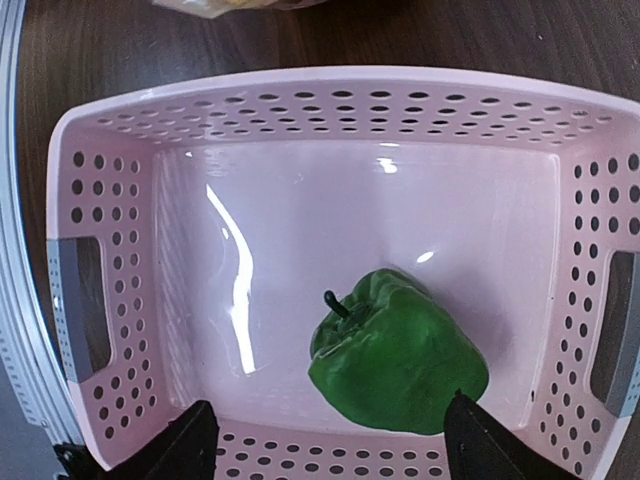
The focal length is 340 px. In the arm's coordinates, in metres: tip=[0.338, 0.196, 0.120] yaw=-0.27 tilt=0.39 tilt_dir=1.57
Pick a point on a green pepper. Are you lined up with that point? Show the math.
Green pepper: pixel (392, 357)
Spot straight below the gripper: (341, 366)
Error right in the image ~ 0.021 m
Error up in the image ~ 0.003 m
Image right, in the arm's axes = (cos(yaw), sin(yaw)) = (cos(-0.27), sin(-0.27)) = (0.964, -0.267)
Image up, in the arm's axes = (-sin(yaw), cos(yaw)) = (0.267, 0.964)
Move = error right * image right + error up * image up = 0.021 * (0.964, -0.267) + 0.003 * (0.267, 0.964) = (0.021, -0.003) m
Target = tip + move = (0.338, 0.196) + (0.021, -0.003) = (0.359, 0.193) m
Length of the move = sqrt(0.021**2 + (-0.003)**2) = 0.021 m
Lined up (within 0.02 m)? 0.021 >= 0.02, so no
